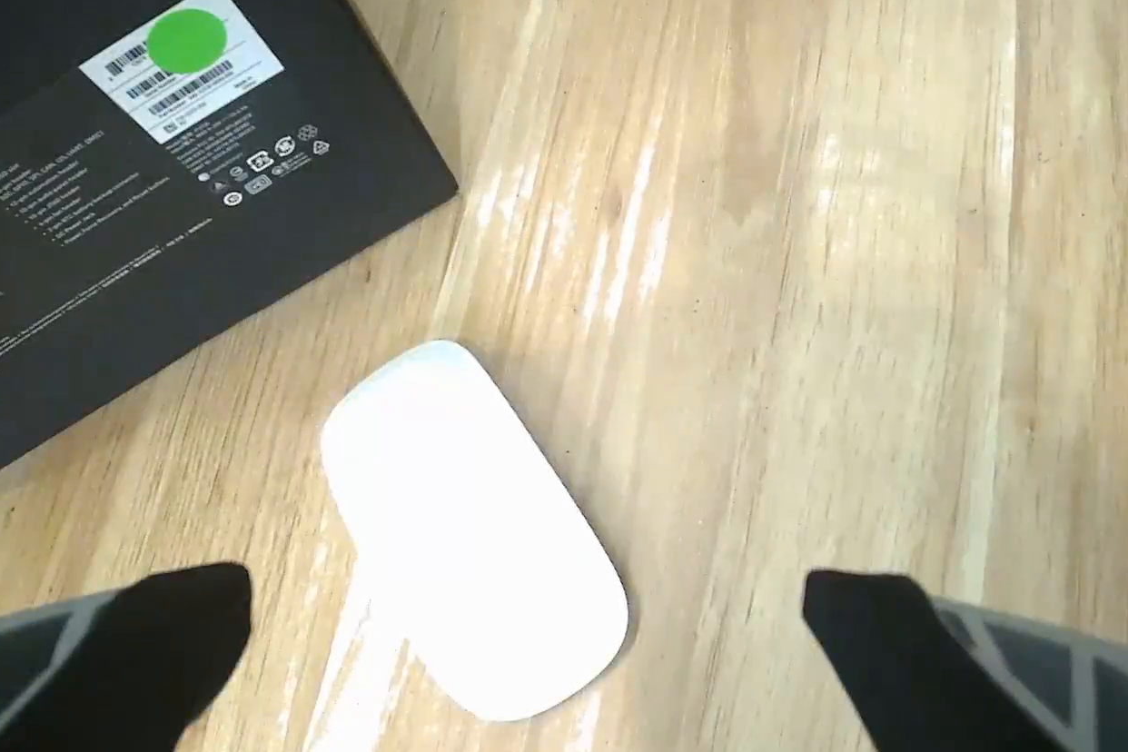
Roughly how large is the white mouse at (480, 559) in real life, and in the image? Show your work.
Real span ~ 11.2 cm
Endpoints: (362, 381), (570, 695)
Span in pixels = sqrt((570 - 362)**2 + (695 - 381)**2) = 377 px
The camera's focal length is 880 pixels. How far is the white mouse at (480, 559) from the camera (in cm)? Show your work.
Depth = focal length * real span / span in pixels = 880 * 11.2 / 377 = 26.1 cm
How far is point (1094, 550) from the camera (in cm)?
21.1
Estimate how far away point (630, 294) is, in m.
0.272
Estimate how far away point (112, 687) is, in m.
0.084
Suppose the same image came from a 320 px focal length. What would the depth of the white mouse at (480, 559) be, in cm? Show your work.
Depth = focal length * real span / span in pixels = 320 * 11.2 / 377 = 9.5 cm
